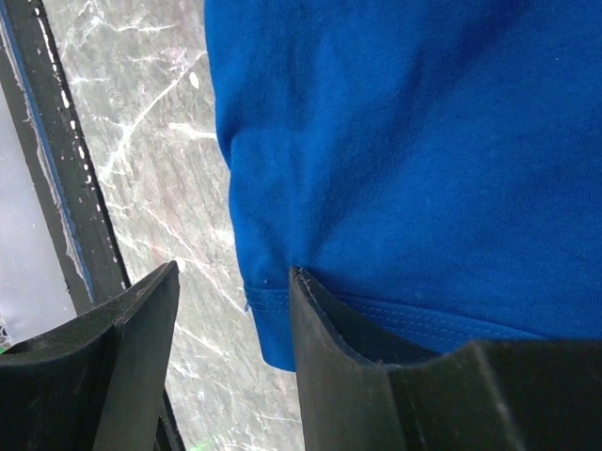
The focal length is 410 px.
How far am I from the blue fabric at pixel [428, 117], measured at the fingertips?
around 3.2 in
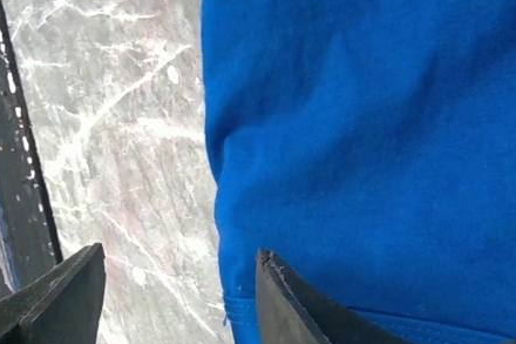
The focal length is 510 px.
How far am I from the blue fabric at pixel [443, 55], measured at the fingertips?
around 3.6 in
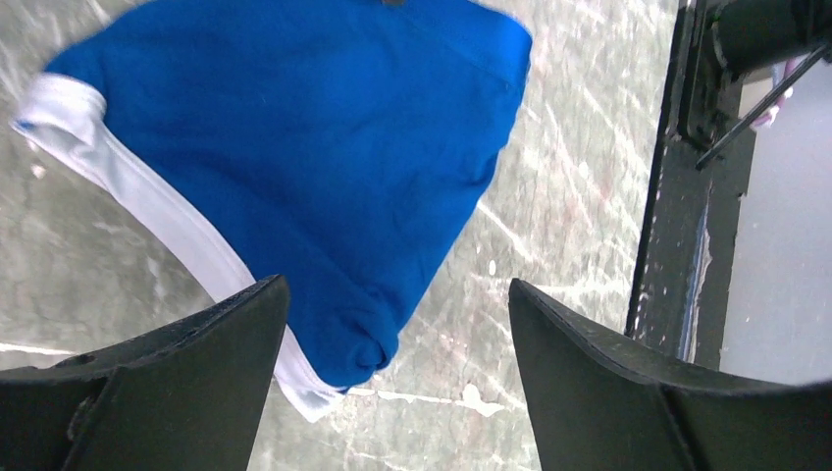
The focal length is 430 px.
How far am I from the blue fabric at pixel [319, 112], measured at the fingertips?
around 4.1 in
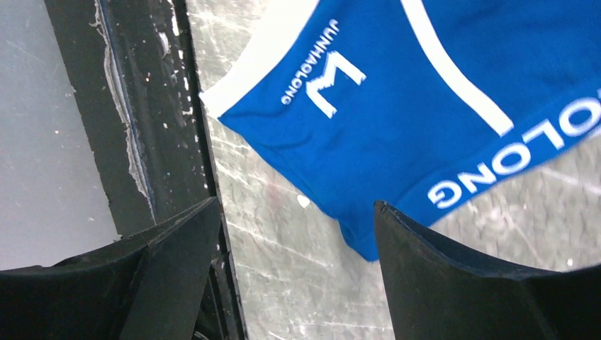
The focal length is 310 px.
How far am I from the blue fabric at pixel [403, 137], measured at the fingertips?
around 3.6 in
